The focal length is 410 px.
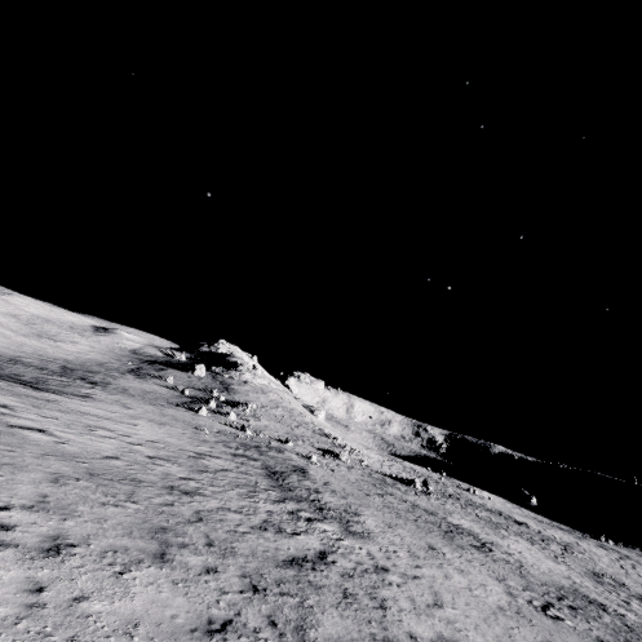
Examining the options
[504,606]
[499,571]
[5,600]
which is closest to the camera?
[5,600]

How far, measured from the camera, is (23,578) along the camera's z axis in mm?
5812

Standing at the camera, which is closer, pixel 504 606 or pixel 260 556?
pixel 260 556

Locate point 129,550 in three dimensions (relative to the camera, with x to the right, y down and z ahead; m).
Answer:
(-3.89, 4.73, 8.16)

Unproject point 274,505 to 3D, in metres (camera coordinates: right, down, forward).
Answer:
(-2.07, 8.37, 18.05)

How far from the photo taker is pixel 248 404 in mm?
71644

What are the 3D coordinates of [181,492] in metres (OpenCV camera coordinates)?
(-4.95, 6.19, 14.37)

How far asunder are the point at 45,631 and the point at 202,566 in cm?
440

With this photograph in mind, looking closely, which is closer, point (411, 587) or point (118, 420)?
point (411, 587)

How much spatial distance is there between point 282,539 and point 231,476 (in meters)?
8.41

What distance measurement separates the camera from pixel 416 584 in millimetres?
14241

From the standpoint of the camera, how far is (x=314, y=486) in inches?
1117

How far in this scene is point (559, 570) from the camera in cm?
3110

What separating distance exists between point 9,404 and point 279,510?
12451 mm

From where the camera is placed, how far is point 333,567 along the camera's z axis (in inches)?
495

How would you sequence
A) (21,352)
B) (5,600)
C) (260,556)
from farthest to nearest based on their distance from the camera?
(21,352) > (260,556) > (5,600)

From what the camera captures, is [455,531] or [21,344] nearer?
[455,531]

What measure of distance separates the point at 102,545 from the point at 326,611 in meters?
5.09

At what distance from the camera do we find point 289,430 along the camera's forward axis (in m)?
66.9

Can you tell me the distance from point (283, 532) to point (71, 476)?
7.15 m

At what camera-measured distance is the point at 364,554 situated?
1555cm

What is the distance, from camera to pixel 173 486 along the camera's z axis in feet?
48.7

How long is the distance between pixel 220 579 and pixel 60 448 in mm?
8477
